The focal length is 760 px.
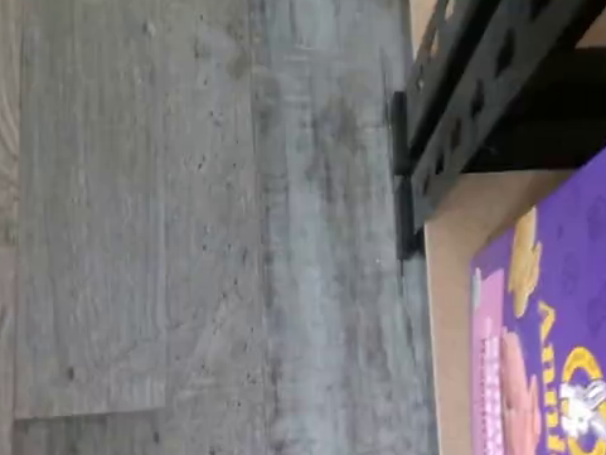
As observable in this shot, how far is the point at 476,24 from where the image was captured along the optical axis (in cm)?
28.9

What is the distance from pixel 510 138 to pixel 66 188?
0.875ft

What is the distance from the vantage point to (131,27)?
0.495 meters

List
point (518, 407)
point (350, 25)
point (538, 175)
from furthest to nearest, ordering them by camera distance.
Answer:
point (350, 25), point (538, 175), point (518, 407)

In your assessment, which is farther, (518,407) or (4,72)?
(4,72)

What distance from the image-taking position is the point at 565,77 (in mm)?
345

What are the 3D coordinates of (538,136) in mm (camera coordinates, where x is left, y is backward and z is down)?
(-112, -358, -43)

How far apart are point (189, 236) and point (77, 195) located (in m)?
0.072

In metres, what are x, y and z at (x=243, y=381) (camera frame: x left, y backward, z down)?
(0.035, -0.445, 0.090)

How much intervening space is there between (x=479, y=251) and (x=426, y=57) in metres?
0.100

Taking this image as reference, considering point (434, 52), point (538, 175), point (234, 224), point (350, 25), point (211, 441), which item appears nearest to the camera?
point (434, 52)

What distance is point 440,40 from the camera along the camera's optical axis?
0.338 m

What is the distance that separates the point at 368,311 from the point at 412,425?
0.234 ft

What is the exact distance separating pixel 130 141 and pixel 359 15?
0.169m

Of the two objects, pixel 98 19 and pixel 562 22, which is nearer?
pixel 562 22

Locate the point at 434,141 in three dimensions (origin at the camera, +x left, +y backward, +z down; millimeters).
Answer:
(-62, -359, -41)

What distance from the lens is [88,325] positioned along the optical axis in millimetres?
451

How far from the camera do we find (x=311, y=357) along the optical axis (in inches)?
17.69

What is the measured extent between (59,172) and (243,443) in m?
0.197

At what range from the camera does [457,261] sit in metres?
0.390

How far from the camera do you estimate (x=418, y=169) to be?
411mm

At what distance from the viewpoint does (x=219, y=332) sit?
0.451 meters
